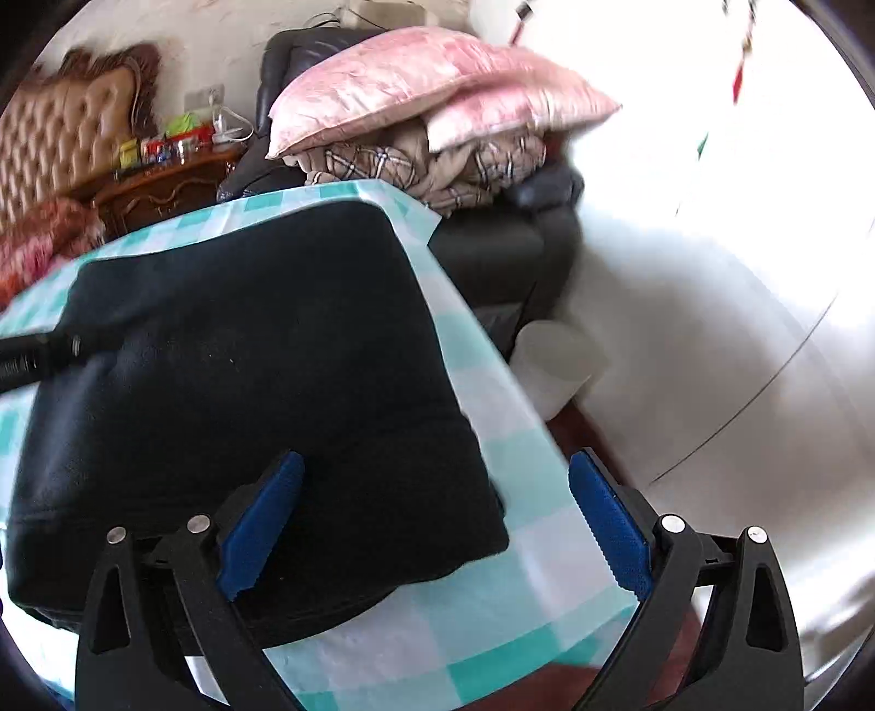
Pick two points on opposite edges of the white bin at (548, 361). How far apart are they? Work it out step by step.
Real span ~ 22.3 cm
Edge pixels: (518, 333), (576, 391)
Apparent span = sqrt((576 - 518)**2 + (391 - 333)**2) = 82 px
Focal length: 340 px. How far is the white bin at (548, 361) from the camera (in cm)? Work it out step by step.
Distance = focal length * real span / apparent span = 340 * 22.3 / 82 = 92.5 cm
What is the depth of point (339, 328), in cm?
14.4
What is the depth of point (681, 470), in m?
0.670
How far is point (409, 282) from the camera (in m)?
0.160
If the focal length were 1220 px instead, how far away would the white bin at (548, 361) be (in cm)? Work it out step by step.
Distance = focal length * real span / apparent span = 1220 * 22.3 / 82 = 331.8 cm
